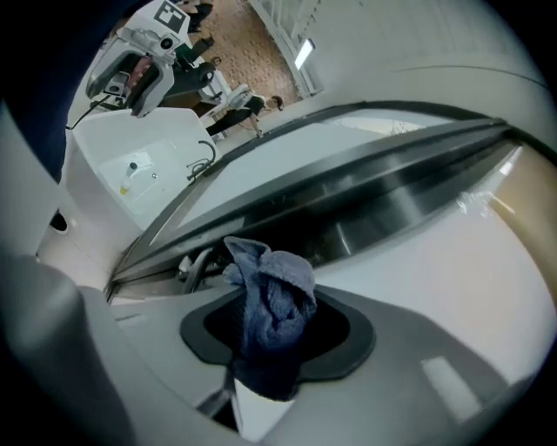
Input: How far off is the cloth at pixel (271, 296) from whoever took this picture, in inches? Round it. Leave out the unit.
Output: 3
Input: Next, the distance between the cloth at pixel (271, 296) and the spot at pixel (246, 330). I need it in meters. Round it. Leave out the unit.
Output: 0.03
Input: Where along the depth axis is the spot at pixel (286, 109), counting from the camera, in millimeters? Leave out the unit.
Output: 1952
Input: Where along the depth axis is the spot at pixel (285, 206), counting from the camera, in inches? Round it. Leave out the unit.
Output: 8
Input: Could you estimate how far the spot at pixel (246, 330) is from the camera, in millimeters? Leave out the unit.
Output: 79
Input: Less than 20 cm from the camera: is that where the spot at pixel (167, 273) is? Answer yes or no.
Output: no
